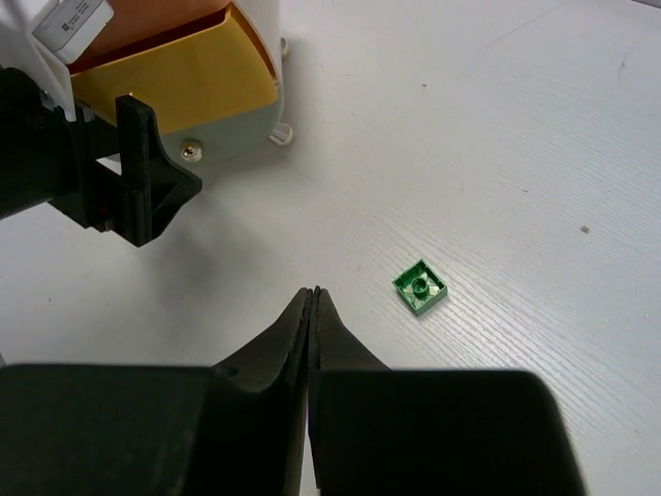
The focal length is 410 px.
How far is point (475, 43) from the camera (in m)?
0.411
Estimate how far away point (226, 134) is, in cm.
39.3
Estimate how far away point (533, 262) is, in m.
0.326
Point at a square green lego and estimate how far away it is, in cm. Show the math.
Pixel: (420, 288)
Edge pixels: (405, 299), (436, 274)
Span in the image = √((436 - 405)² + (299 - 274)²) = 40 px
Real span ≈ 3.3 cm
Distance from the camera = focal length · real span / span in the image = 410 · 3.3 / 40 = 33.8 cm
